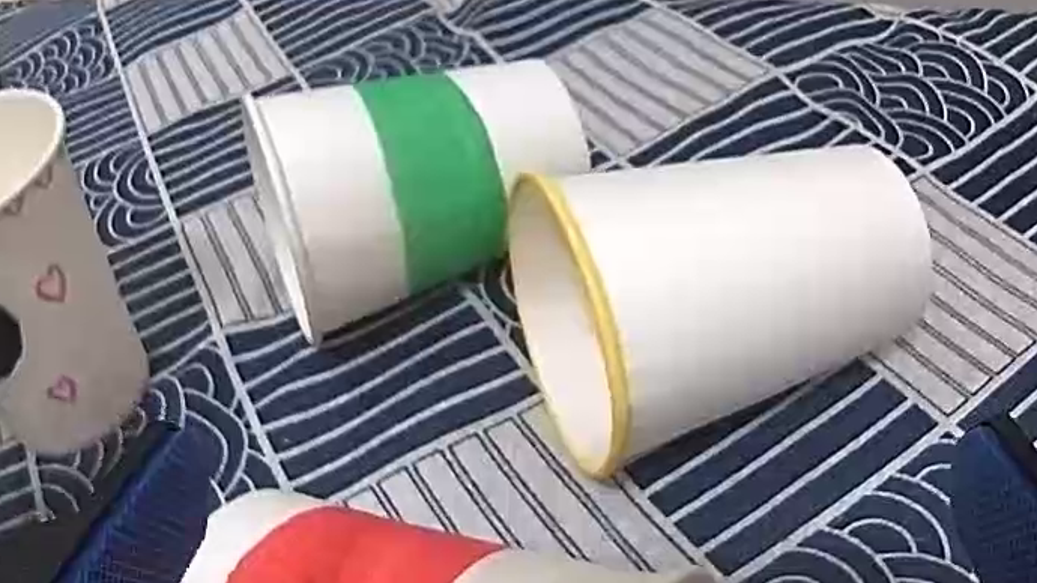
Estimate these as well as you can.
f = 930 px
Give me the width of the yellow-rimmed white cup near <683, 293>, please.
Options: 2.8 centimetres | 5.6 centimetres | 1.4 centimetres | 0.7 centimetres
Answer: 5.6 centimetres
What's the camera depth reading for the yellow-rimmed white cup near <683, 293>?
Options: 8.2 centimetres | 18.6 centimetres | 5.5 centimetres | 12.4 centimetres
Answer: 18.6 centimetres
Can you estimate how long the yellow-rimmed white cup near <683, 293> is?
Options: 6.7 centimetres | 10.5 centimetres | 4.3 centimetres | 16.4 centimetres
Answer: 10.5 centimetres
